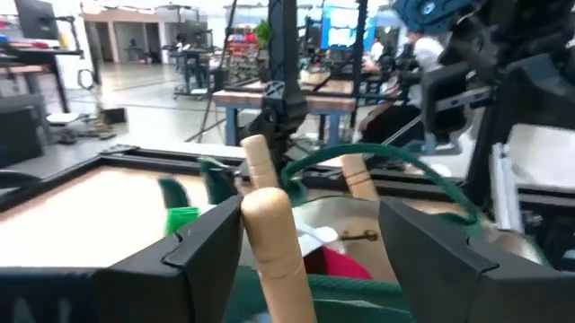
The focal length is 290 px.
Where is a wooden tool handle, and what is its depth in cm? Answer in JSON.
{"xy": [356, 174], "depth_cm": 25.4}
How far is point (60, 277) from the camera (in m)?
0.035
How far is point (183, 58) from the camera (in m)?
5.014
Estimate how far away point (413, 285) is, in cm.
9.0
